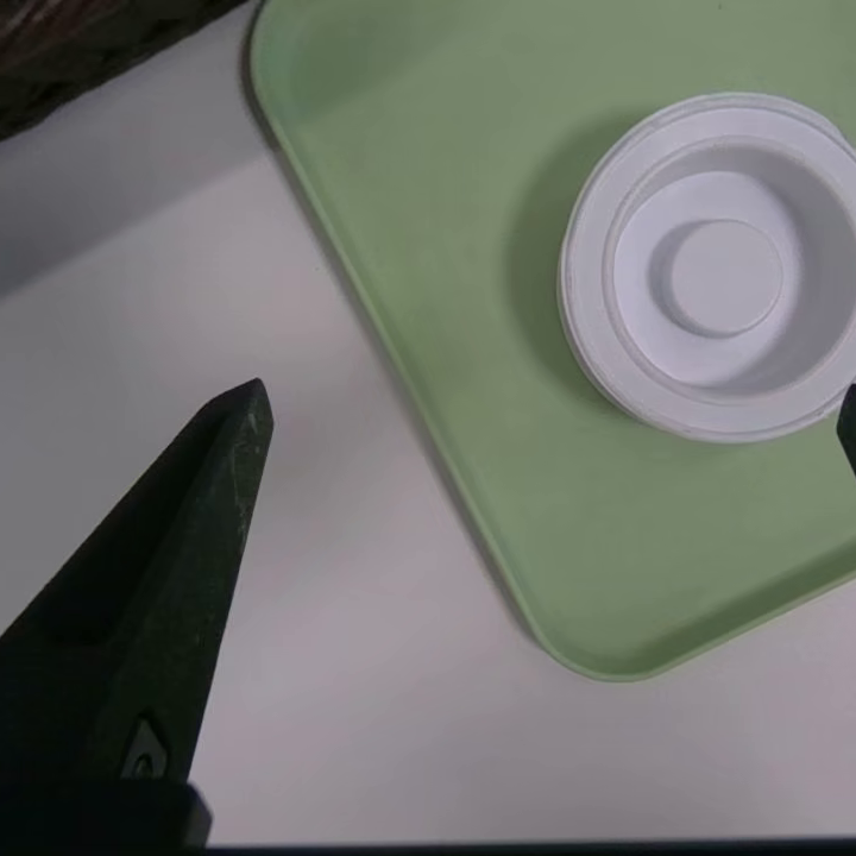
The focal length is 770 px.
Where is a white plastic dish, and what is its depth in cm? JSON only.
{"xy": [730, 263], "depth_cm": 24.8}
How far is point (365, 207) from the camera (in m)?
0.27
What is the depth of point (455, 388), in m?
0.27
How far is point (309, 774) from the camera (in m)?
0.29
